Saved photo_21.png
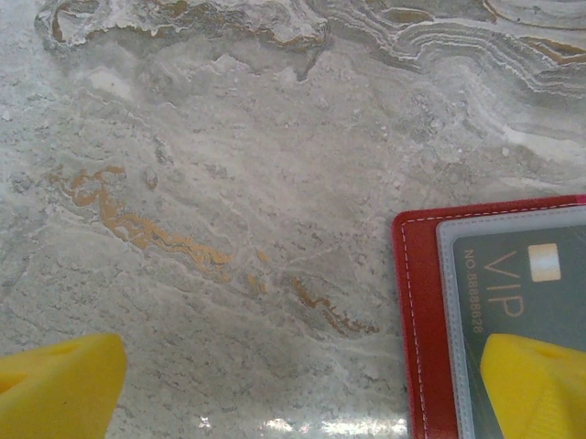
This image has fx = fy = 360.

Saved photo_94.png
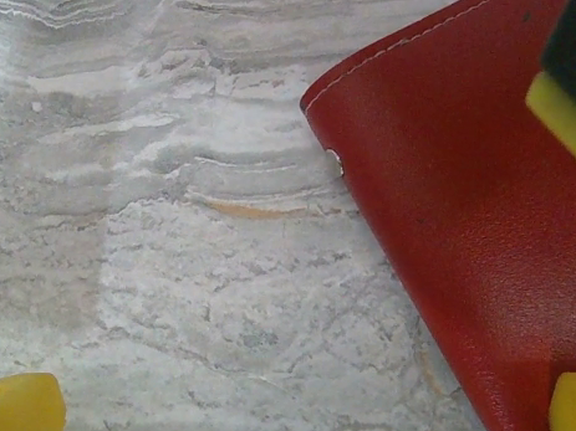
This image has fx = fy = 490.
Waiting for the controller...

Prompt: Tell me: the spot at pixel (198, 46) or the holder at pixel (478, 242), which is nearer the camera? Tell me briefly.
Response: Going with the holder at pixel (478, 242).

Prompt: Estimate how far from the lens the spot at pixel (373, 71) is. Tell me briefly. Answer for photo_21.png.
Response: Estimated at 12.3 centimeters.

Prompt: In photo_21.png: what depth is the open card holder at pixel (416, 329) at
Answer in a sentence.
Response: The open card holder at pixel (416, 329) sits about 11.3 centimeters away.

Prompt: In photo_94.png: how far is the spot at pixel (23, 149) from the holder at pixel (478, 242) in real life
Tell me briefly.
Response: About 10.7 centimeters, straight-line.

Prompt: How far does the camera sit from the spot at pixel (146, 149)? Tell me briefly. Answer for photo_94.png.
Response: Roughly 11.9 centimeters.

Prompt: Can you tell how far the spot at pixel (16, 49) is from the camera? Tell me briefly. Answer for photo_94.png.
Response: Approximately 12.7 centimeters.

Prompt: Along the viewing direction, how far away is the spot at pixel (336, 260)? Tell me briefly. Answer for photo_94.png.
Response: About 11.2 centimeters.

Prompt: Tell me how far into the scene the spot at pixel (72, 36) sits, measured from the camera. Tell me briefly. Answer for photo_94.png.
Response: Looks like 12.8 centimeters.

